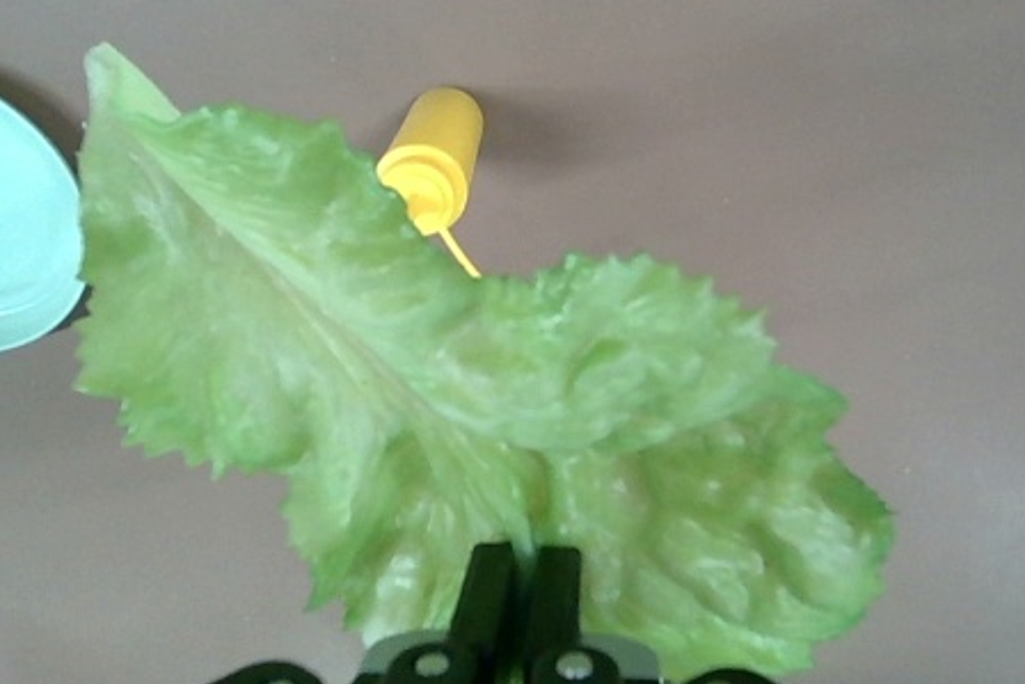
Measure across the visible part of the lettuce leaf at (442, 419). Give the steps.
Real size ≈ 14.3 cm
Opposite edges: (86, 270), (871, 599)
Size in pixels = √((871 − 86)² + (599 − 270)²) = 851 px
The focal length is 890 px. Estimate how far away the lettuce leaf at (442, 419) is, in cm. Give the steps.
Depth = focal length × real size ÷ size in pixels = 890 × 14.3 ÷ 851 = 15.0 cm
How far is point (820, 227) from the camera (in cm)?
61.1
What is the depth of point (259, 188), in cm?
14.0
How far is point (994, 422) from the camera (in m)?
0.691
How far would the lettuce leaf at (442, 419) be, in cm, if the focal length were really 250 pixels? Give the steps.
Depth = focal length × real size ÷ size in pixels = 250 × 14.3 ÷ 851 = 4.2 cm
